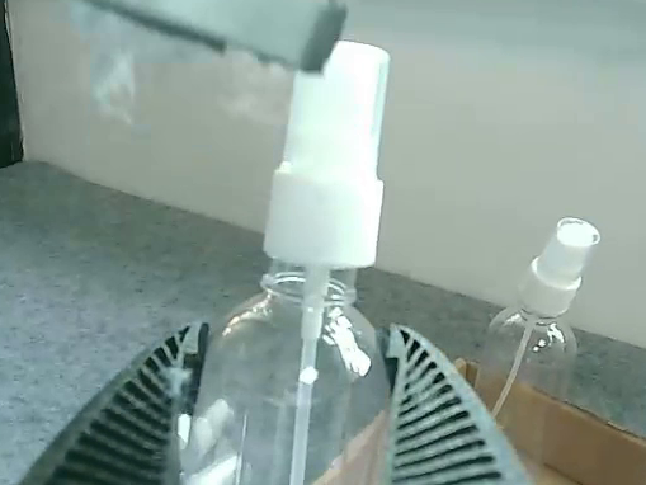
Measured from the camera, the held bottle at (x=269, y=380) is 0.106 m away.
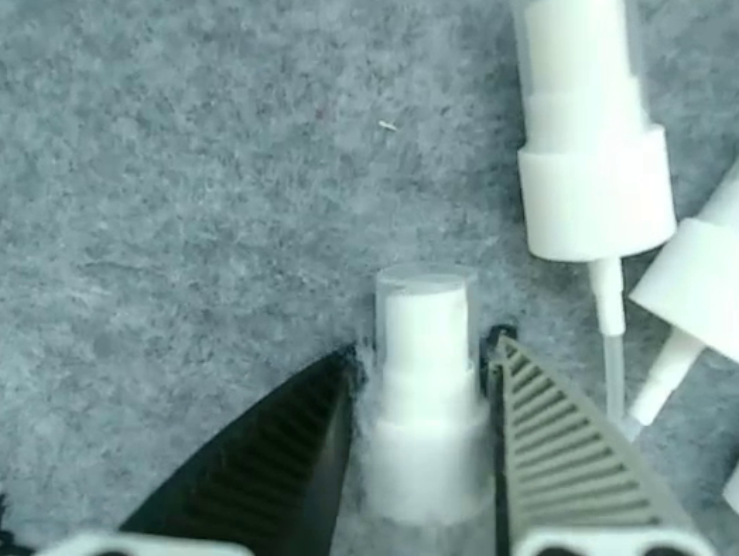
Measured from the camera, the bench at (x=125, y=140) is 0.114 m away.
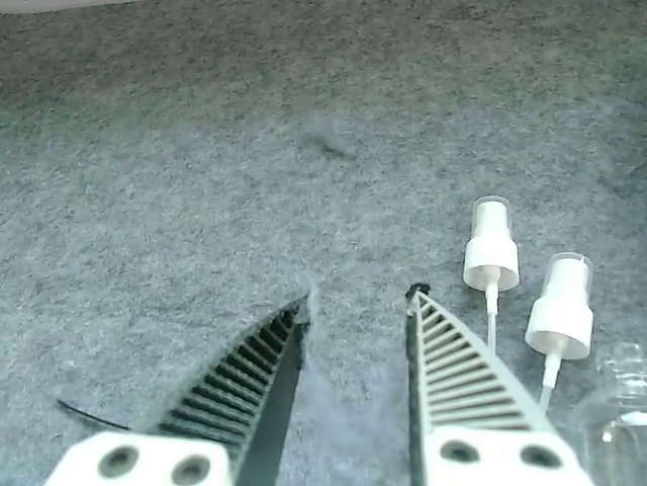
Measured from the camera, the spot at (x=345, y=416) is 0.190 m away.
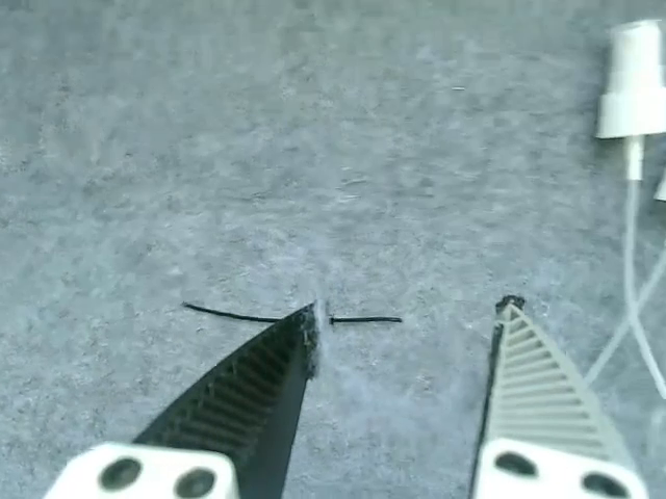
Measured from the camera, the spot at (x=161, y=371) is 0.246 m away.
